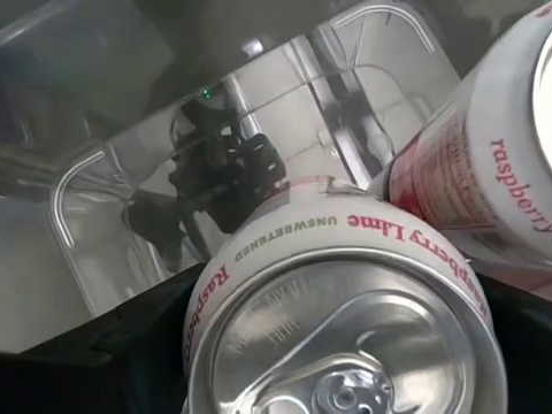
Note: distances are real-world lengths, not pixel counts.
* **line length the spot at (100,165) to the spot at (452,315):** 20.0 cm.
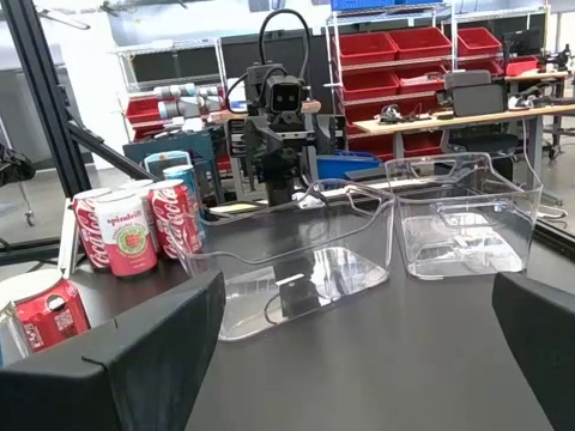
* **line length the spot at (79,262) to the spot at (496,323):** 66.1 cm.
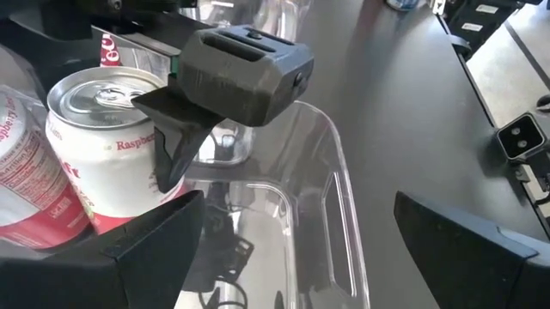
* **line length the spot at (500,37) to the spot at (320,266):** 259.2 cm.
